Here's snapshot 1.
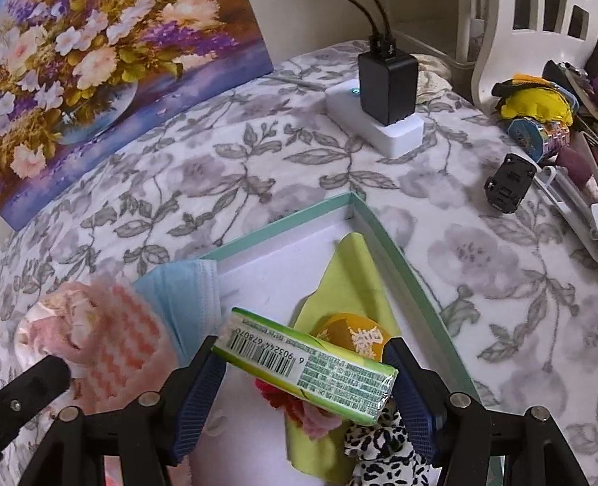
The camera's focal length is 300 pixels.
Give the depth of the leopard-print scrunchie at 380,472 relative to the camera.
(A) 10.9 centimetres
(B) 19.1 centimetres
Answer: A
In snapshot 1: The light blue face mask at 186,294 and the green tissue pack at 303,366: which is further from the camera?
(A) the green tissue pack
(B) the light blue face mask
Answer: B
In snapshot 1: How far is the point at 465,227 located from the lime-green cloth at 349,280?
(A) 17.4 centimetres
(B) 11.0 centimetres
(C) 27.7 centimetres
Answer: B
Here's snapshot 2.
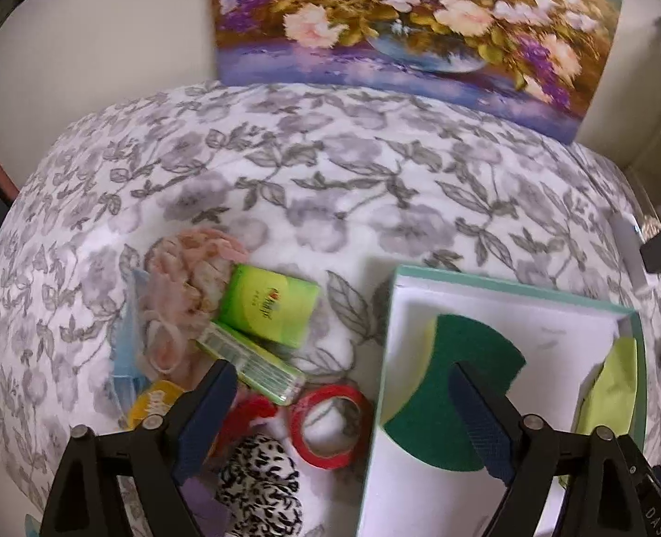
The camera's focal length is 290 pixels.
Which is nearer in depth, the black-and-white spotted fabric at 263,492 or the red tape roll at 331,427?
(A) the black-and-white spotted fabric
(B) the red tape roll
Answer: A
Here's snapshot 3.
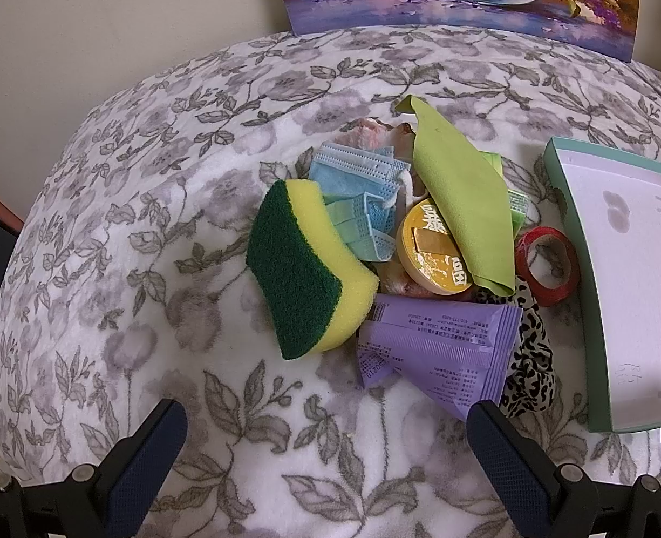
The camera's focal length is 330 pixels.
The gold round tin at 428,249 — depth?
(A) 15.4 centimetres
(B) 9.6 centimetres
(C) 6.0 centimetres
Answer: A
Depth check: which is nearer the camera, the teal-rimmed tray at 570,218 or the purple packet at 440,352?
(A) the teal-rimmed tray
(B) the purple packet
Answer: B
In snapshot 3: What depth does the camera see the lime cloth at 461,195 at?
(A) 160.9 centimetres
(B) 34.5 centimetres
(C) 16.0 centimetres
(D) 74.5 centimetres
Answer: C
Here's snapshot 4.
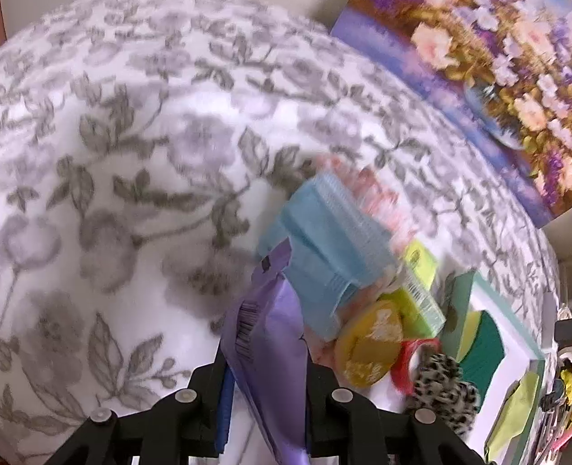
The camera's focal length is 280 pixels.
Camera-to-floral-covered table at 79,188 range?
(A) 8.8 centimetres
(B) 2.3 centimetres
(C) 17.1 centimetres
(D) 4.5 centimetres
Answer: C
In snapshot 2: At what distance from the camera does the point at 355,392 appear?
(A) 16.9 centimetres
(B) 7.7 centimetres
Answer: A
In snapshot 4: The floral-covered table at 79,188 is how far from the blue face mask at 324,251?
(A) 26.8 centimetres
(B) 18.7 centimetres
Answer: B
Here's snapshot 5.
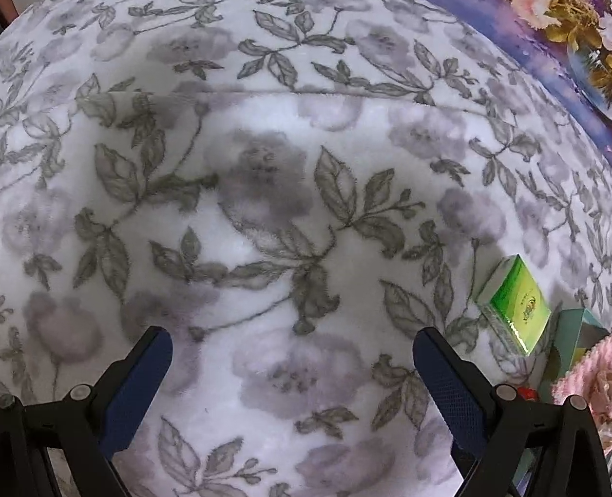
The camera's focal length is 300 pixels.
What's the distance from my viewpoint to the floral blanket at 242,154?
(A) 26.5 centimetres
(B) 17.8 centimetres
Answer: B
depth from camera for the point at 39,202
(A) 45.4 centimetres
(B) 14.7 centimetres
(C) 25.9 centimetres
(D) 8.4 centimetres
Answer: B
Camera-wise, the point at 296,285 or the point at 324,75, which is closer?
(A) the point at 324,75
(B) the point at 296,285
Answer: B
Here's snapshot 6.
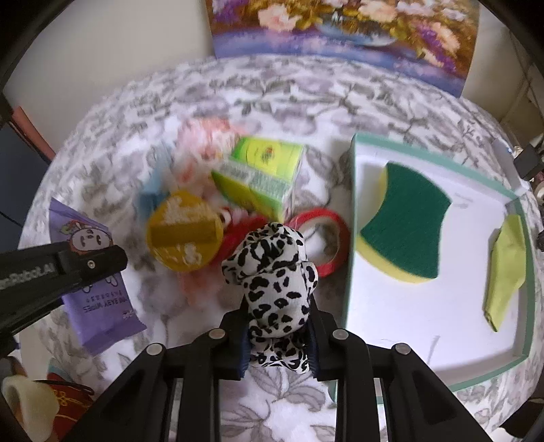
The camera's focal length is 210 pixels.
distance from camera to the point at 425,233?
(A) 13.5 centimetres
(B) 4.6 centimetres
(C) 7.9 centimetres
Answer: A
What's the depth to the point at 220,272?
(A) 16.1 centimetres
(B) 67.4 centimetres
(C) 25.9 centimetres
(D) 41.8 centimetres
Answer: A
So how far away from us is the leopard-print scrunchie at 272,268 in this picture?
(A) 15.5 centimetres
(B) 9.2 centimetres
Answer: B
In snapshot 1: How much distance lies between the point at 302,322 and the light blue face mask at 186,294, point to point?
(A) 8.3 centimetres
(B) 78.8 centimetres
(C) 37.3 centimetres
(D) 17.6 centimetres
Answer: A
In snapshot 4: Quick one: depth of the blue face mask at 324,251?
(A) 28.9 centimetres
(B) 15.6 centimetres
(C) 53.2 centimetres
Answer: B
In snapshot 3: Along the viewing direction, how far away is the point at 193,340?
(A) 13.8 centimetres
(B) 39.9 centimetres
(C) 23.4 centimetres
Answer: C
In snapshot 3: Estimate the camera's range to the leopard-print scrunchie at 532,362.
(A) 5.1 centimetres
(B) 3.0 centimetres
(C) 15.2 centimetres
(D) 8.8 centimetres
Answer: C
